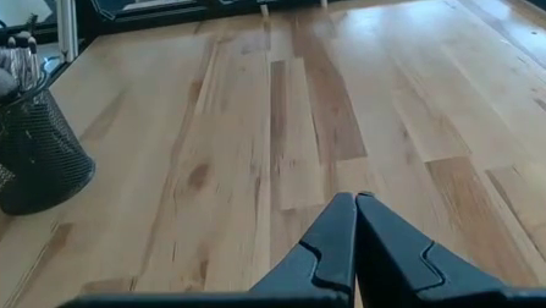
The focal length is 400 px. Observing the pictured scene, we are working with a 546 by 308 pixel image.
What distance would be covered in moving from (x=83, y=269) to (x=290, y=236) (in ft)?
0.496

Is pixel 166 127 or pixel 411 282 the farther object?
pixel 166 127

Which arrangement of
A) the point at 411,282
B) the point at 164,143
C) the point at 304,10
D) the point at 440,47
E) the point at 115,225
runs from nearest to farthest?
the point at 411,282 < the point at 115,225 < the point at 164,143 < the point at 440,47 < the point at 304,10

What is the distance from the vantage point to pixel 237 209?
32.4 centimetres

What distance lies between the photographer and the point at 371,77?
0.456 m

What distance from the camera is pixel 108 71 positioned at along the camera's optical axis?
0.609m

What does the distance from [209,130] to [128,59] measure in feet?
0.947

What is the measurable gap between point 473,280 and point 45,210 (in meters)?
0.386

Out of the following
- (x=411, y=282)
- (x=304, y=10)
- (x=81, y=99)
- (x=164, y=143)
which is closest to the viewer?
(x=411, y=282)

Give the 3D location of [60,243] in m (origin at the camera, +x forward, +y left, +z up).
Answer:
(0.332, 0.164, -0.070)

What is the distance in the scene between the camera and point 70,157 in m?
0.372

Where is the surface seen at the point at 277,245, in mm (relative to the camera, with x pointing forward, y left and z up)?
(287, -4, -65)

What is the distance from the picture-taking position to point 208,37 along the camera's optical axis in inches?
25.94

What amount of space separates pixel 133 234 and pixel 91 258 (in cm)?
3.3

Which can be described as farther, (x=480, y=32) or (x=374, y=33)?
(x=374, y=33)

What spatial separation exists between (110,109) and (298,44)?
0.265 m

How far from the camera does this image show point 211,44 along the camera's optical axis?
63.0 centimetres

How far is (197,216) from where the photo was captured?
0.327m

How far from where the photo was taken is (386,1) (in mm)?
663

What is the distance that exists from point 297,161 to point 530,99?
0.794ft

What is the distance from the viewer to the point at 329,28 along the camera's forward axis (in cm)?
60.4

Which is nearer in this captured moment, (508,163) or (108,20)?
(508,163)

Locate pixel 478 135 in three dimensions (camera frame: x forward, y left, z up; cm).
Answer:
(33.9, -18.6, 1.7)
